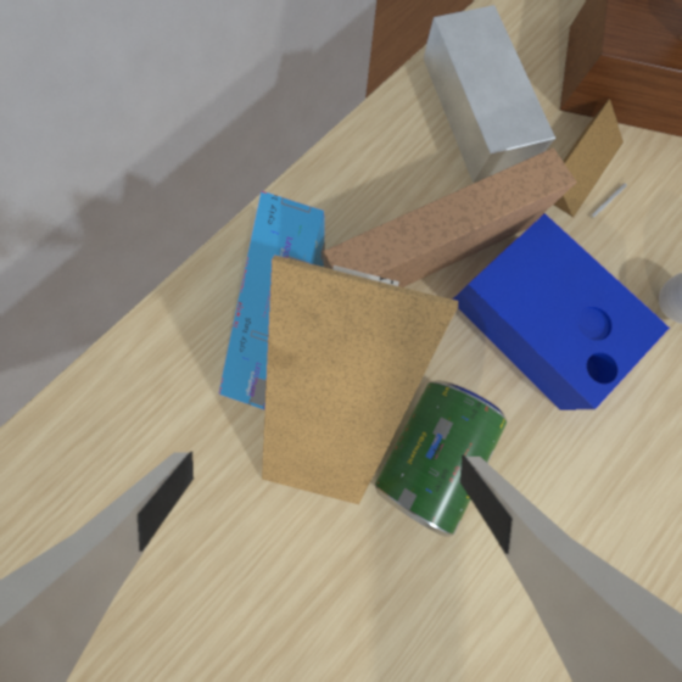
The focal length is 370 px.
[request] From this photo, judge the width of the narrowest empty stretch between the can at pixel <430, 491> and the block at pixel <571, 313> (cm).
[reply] ~6cm.
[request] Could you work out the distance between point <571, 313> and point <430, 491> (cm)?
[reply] ~21cm.
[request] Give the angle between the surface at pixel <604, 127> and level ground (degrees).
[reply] ~35°.
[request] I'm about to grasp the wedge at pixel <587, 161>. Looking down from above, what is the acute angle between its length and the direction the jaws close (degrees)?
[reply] ~54°.
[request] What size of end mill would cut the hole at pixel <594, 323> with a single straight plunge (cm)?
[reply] ~3cm.
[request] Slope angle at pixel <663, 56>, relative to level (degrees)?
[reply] ~0°.
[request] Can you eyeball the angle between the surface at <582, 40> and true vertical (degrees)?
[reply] ~0°.
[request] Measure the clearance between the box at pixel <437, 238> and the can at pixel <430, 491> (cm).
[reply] ~10cm.
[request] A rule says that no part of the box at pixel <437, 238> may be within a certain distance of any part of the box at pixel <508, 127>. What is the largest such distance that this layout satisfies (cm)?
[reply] ~3cm.
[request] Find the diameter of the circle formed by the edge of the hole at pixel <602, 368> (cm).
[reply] ~3cm.
